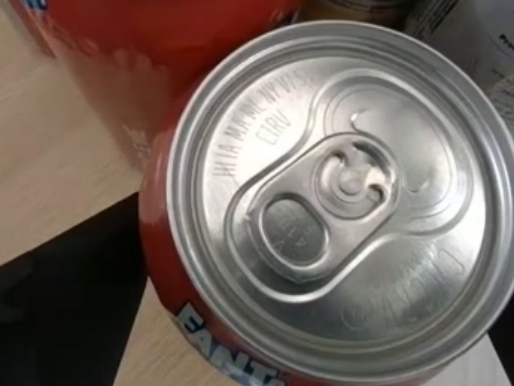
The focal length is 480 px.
<question>Could the gripper sweep through the whole right half of the photo and hit the red Fanta can at (346, 206)?
A. yes B. no</question>
<answer>A. yes</answer>
<question>A puck slides from the red Fanta can at (346, 206) horizontally toward the right border of the image. Will it go over the image's central vertical line?
A. no B. yes</question>
<answer>A. no</answer>
